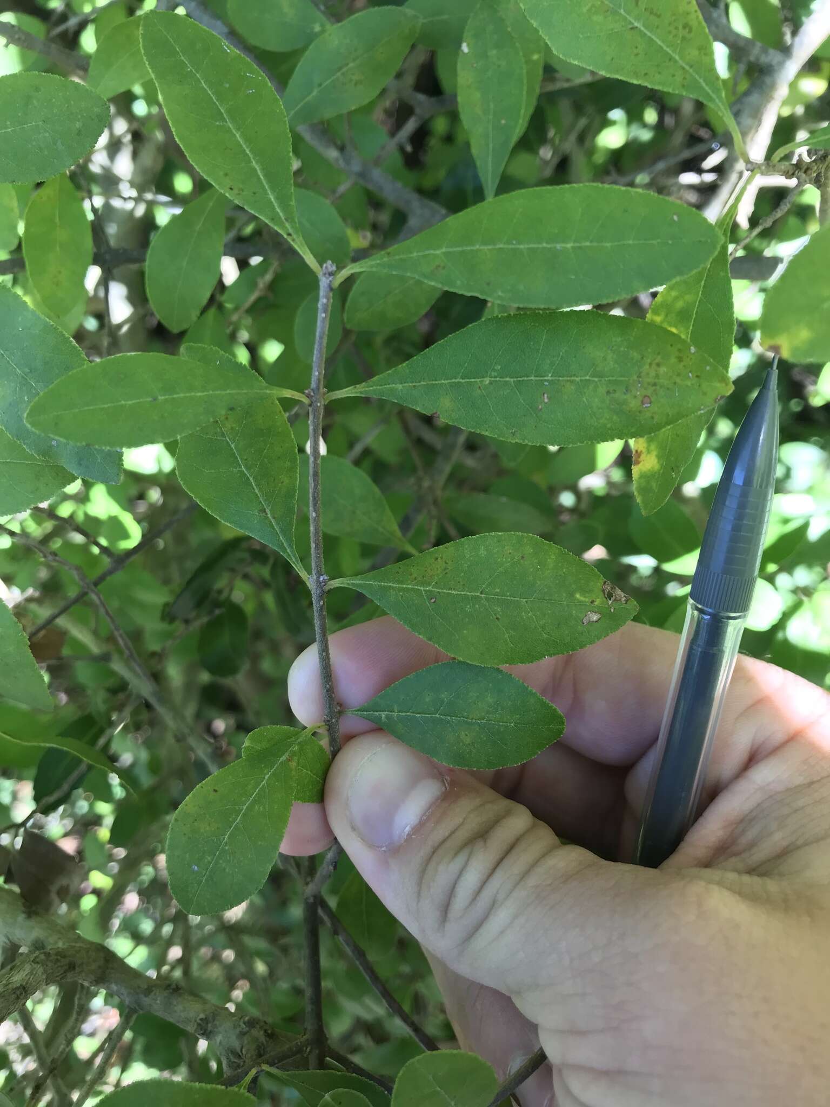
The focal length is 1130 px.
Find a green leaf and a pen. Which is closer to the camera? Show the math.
Green leaf: pixel (555, 378), depth ≈ 17.6 cm
Pen: pixel (714, 626), depth ≈ 22.0 cm
Depths: 17.6 < 22.0
Closer: green leaf
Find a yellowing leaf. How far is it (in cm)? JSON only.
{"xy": [498, 598], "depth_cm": 19.4}
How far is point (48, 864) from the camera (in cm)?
27.6
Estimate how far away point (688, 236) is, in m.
0.161
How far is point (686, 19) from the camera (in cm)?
18.0
